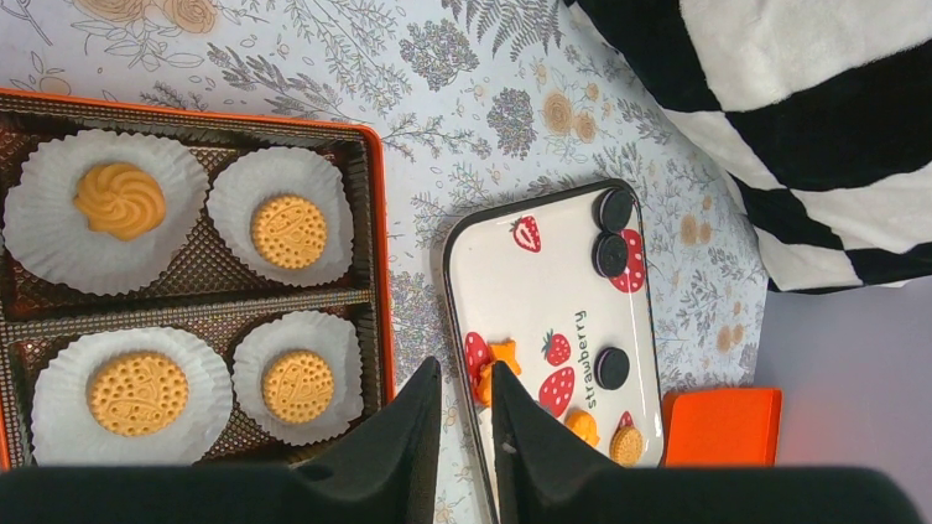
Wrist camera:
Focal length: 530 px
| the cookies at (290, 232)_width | 4.7 centimeters |
